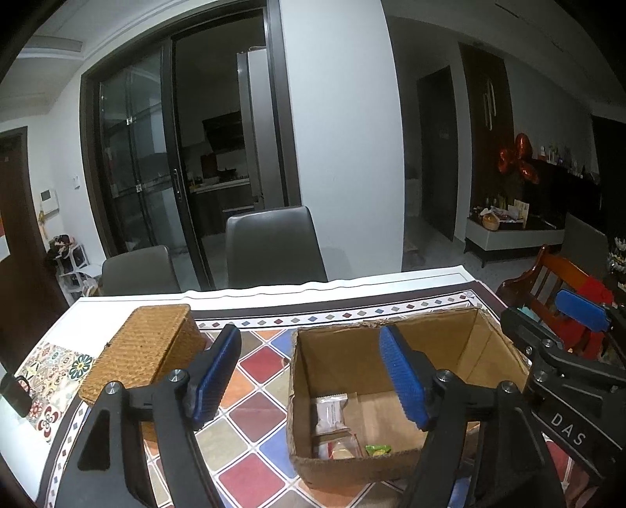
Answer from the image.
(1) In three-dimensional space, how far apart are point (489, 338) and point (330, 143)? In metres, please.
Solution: about 1.178 metres
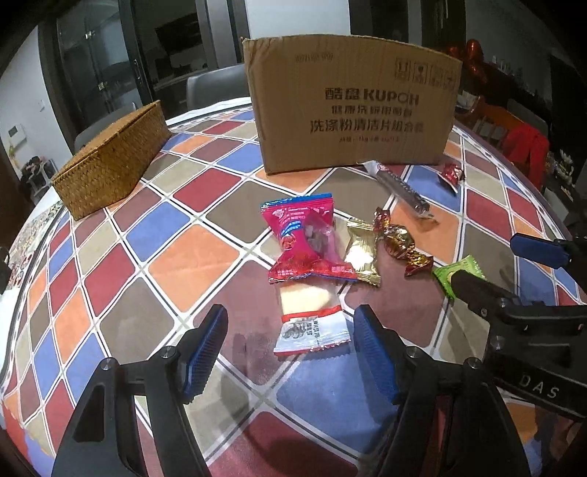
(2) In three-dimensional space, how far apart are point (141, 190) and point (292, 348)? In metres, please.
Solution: about 0.301 metres
